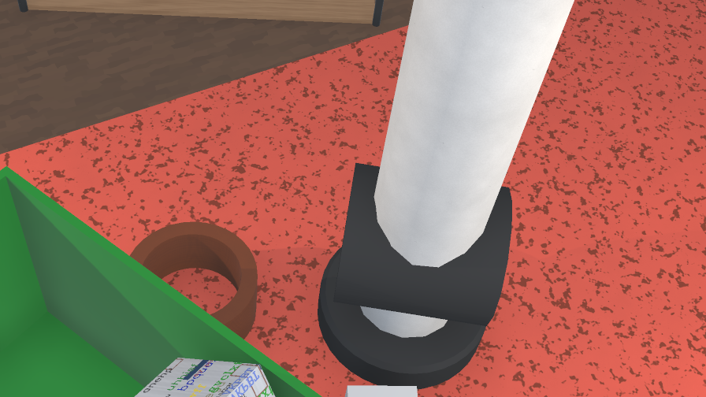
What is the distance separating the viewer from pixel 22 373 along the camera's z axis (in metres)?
0.673

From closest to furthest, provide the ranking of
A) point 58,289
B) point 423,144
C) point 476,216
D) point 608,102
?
point 423,144 → point 476,216 → point 58,289 → point 608,102

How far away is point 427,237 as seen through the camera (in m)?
0.582

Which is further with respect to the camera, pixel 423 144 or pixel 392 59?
pixel 392 59

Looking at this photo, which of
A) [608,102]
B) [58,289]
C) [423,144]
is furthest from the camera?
[608,102]

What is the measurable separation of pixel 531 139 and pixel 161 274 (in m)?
0.377

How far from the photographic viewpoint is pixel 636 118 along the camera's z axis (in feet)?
2.990

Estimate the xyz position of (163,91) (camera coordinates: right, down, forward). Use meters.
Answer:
(-0.391, -0.221, 1.872)

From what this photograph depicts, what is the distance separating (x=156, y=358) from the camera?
619mm

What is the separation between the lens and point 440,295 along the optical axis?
62.0cm

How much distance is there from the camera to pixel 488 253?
1.997 ft

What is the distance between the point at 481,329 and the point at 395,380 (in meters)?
0.078

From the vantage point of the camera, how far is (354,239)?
0.608m

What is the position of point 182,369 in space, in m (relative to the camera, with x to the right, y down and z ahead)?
(-0.101, 0.101, 0.534)

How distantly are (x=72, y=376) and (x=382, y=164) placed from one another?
292mm

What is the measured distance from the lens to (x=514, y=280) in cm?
77.5

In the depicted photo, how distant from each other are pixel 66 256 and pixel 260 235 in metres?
0.207

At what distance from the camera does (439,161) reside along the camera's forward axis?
519 millimetres

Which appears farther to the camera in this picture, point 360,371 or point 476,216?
point 360,371

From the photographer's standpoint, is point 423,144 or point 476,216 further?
point 476,216

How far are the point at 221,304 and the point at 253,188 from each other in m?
0.122

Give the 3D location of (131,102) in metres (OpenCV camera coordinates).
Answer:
(-0.450, -0.197, 1.845)

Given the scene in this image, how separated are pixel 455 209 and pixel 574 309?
25.7 centimetres
